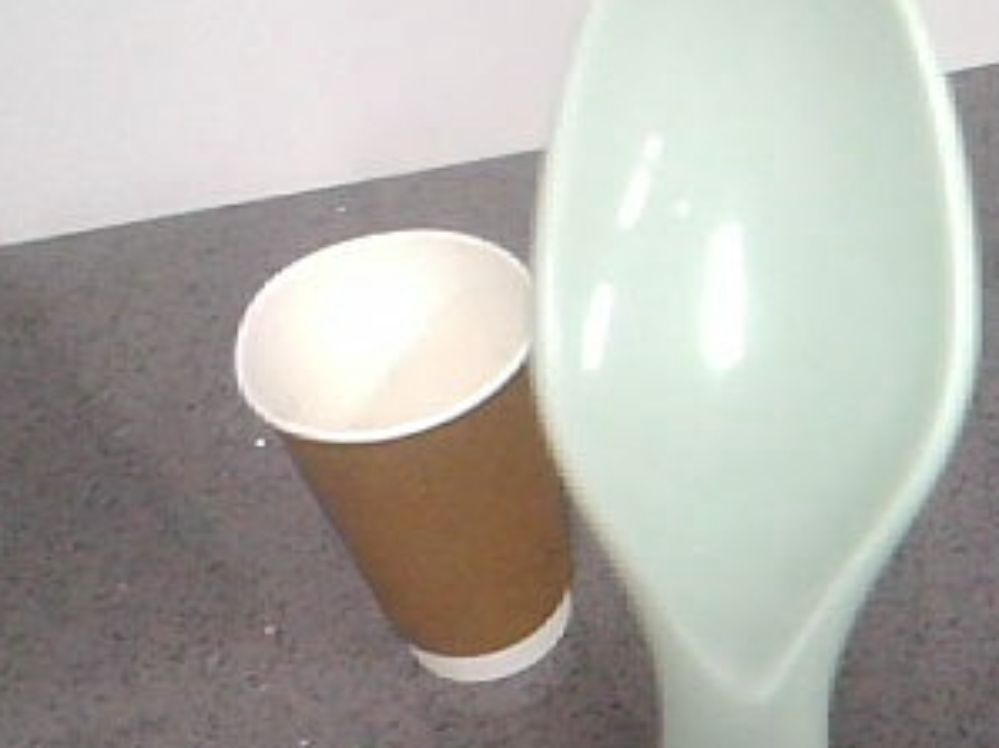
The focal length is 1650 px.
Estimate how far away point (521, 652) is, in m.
0.536
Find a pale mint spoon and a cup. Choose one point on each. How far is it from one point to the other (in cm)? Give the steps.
Pale mint spoon: at (755, 226), depth ≈ 15.9 cm
Cup: at (383, 350), depth ≈ 50.5 cm
Gap in the image plane ≈ 11.5 cm
Depth gap = 50.5 − 15.9 = 34.6 cm
Total distance = √(gap in the image plane² + depth gap²) = √(11.5² + 34.6²) = 36.5 cm
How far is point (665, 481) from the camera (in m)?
0.142
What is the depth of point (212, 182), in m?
0.727
